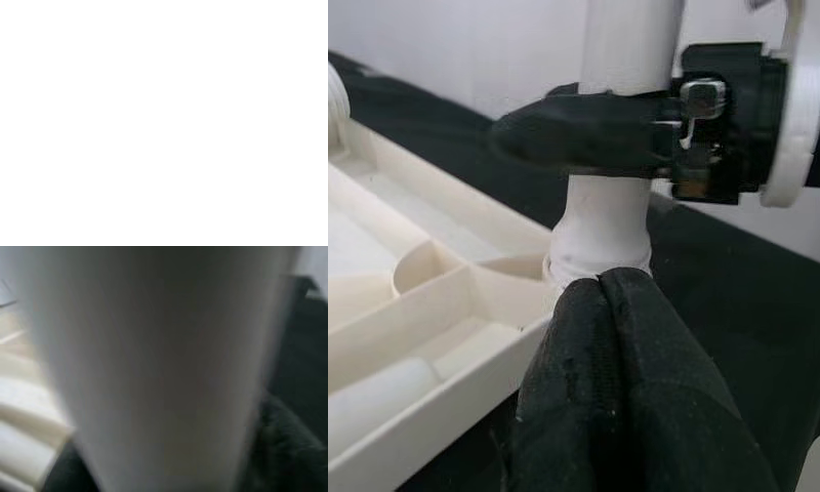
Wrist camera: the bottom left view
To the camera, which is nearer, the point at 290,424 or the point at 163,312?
the point at 163,312

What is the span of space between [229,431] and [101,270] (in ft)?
0.168

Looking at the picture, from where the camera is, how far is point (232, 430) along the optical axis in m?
0.059

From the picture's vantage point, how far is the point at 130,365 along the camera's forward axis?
1.91 inches

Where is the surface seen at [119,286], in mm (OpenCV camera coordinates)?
(-9, -16, 40)

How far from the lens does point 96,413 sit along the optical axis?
6.0cm

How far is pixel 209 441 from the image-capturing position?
0.191 feet

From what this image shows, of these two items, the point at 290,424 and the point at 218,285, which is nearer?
the point at 218,285

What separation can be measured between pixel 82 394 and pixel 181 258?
45 millimetres

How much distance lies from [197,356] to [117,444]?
3.9 cm

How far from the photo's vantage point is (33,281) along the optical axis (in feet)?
0.146

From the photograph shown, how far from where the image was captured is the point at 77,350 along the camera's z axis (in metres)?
0.052

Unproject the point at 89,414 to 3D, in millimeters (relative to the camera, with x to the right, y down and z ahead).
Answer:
(-23, 15, 62)

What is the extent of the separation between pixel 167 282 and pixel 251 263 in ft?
0.050

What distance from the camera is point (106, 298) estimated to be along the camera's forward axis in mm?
42

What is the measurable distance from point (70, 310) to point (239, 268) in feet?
0.120

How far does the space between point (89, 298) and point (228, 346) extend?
0.031 meters

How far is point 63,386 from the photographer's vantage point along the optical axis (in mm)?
61

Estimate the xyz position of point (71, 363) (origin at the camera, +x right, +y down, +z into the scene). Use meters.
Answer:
(-0.025, -0.001, 0.056)

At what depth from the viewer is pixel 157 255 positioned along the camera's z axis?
38 millimetres
